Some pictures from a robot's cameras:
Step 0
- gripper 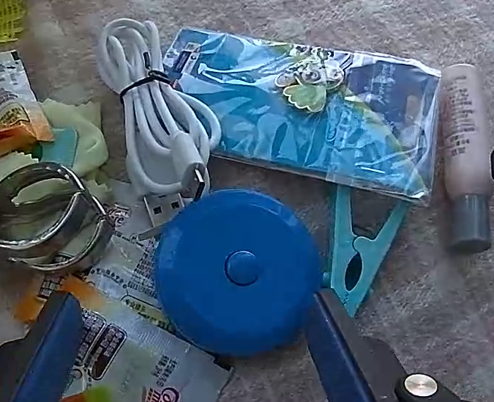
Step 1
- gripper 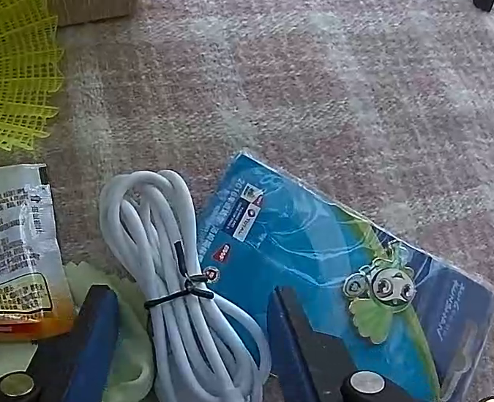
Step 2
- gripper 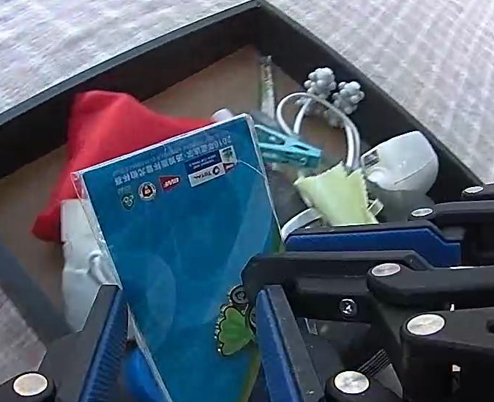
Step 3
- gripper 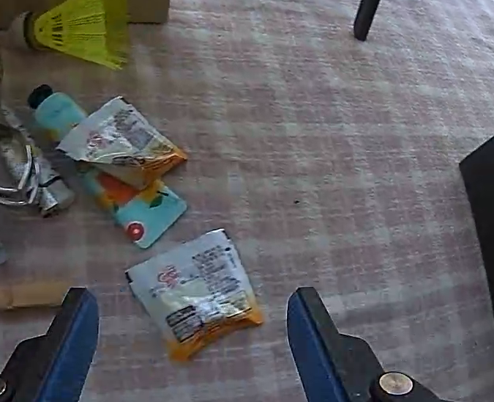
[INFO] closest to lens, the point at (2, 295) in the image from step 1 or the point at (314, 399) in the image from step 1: the point at (314, 399) in the image from step 1
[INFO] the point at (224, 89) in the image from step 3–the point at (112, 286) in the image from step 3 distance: 0.150 m
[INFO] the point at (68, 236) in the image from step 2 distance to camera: 0.228 m
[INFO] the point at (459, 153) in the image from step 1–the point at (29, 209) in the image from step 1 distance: 0.153 m
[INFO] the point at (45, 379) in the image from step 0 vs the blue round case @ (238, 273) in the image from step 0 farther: the blue round case @ (238, 273) in the image from step 0
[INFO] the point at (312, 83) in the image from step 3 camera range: 0.322 m
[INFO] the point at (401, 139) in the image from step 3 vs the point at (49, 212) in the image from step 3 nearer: the point at (49, 212) in the image from step 3
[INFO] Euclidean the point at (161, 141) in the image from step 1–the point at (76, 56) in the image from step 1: 0.045 m
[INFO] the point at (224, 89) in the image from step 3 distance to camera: 0.297 m
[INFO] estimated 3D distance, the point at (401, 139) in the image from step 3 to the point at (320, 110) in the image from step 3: 0.070 m
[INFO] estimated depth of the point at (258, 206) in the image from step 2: 0.140 m
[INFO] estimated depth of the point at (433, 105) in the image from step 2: 0.470 m
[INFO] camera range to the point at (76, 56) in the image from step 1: 0.145 m
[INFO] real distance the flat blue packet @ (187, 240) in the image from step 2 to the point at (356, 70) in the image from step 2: 0.291 m
